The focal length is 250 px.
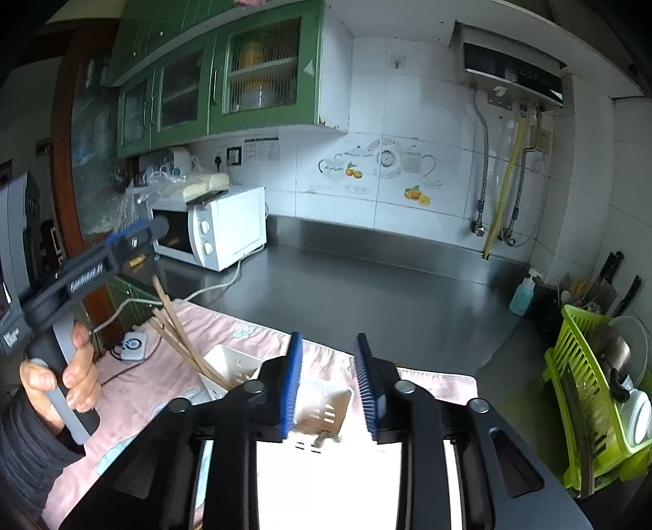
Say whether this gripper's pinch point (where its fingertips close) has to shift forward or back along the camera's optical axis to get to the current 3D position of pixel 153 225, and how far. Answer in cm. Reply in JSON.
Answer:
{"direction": "forward", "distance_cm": 4.2}

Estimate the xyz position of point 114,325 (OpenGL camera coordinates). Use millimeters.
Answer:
(-1198, -273, -1034)

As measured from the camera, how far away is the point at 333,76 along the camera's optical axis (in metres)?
0.557

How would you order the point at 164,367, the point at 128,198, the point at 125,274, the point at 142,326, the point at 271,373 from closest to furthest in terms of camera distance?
the point at 271,373
the point at 164,367
the point at 142,326
the point at 125,274
the point at 128,198

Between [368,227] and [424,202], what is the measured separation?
238 mm

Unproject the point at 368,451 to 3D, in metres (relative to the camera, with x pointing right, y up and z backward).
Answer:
(0.068, -0.270, -0.320)

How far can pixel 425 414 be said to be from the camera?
6.2 cm

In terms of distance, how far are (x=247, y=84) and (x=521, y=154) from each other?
0.965 metres

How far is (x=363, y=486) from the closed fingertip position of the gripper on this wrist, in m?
0.301

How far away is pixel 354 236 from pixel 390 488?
845 millimetres

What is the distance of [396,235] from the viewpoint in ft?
2.974

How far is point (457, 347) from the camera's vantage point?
1.816 feet

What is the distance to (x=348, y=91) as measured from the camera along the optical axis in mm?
703

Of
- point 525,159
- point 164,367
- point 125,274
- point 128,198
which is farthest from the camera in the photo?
point 128,198

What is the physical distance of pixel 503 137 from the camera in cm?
60.4

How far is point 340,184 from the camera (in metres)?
0.912

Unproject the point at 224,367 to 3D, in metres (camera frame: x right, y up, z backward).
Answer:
(-0.146, -0.130, -0.327)

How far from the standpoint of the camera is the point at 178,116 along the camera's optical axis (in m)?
0.663

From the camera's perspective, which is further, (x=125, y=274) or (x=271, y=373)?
(x=125, y=274)

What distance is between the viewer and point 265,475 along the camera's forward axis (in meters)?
0.273

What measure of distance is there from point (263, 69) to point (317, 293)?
715mm

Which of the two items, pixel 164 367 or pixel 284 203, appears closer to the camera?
pixel 164 367

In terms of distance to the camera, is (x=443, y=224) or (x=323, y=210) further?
(x=323, y=210)

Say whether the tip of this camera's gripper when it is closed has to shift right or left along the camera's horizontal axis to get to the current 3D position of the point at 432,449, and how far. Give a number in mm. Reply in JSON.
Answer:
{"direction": "right", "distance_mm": 27}

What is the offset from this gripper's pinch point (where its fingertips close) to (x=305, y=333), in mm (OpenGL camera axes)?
(-47, -96, -459)

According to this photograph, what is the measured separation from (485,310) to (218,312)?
80.9 cm

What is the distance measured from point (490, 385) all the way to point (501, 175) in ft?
2.270
